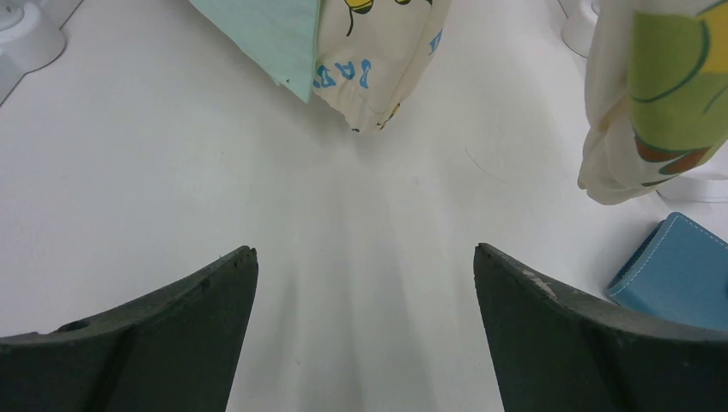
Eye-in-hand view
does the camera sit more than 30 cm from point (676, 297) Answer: no
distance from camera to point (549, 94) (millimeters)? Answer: around 296 mm
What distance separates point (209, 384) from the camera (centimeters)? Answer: around 10.3 cm
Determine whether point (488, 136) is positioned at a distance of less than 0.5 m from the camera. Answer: yes
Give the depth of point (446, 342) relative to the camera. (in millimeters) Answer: around 195 mm
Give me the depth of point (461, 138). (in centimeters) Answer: around 26.9 cm
